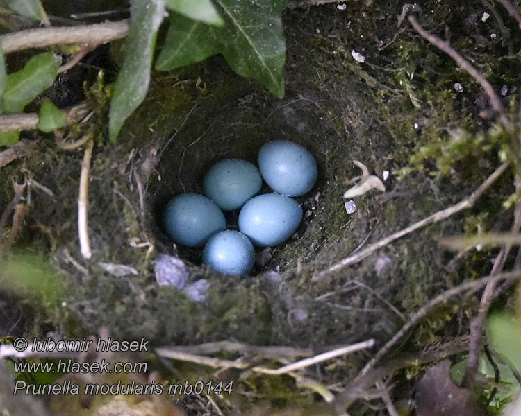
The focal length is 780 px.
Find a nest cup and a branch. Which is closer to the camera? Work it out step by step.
Nest cup: at (237, 144), depth: about 26.5 cm
Branch: at (418, 224), depth: about 20.0 cm
Depths: 20.0 < 26.5
Answer: branch
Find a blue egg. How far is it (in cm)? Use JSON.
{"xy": [269, 219], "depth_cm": 24.4}
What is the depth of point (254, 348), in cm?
19.2
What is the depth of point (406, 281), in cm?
19.9
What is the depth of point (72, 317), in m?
0.197
